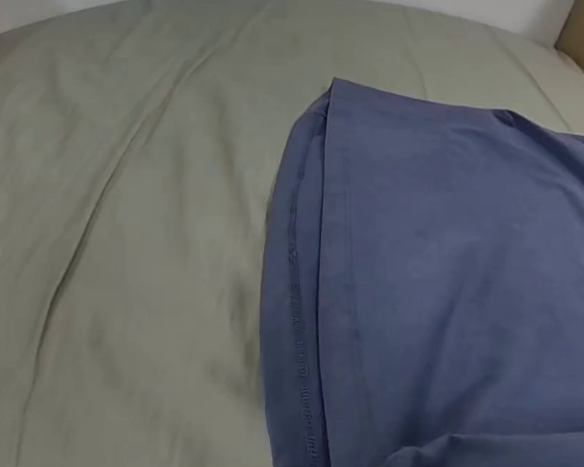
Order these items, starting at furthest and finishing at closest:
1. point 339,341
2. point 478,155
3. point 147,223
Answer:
point 478,155, point 147,223, point 339,341

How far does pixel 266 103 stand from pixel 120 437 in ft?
1.07

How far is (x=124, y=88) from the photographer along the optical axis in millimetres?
432

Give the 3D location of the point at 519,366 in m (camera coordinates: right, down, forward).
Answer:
(0.123, 0.069, 0.186)

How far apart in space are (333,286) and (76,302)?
155mm

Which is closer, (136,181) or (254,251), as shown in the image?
(254,251)

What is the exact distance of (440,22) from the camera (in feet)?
2.63

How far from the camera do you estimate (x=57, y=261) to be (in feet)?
0.81

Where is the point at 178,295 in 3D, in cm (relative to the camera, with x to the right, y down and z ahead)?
(-6.6, 3.3, 22.9)

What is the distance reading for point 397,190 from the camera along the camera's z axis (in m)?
0.29

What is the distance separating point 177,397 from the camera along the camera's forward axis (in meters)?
0.18

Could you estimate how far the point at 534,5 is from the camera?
34.59 inches

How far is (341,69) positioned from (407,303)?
1.189 feet

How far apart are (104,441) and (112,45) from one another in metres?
0.58

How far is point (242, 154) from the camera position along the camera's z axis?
1.088 ft

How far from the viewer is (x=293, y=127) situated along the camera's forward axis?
1.187ft

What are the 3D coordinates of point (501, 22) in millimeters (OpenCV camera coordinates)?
(517, -610, 921)

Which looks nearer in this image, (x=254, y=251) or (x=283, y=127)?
(x=254, y=251)

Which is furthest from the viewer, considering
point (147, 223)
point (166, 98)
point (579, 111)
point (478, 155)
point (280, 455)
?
point (579, 111)

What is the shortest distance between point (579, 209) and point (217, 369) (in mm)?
315

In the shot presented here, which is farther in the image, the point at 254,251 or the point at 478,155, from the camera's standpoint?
the point at 478,155

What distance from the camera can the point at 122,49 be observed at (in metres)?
0.54

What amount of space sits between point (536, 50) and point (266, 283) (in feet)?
3.17
